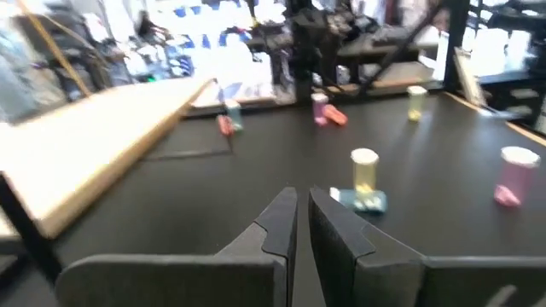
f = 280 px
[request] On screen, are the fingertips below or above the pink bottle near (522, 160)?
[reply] below
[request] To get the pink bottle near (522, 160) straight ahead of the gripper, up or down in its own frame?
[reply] down
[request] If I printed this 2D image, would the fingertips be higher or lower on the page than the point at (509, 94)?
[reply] lower
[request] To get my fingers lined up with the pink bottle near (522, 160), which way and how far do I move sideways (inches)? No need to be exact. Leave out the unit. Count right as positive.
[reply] +10
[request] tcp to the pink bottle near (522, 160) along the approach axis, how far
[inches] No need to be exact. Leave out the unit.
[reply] 7
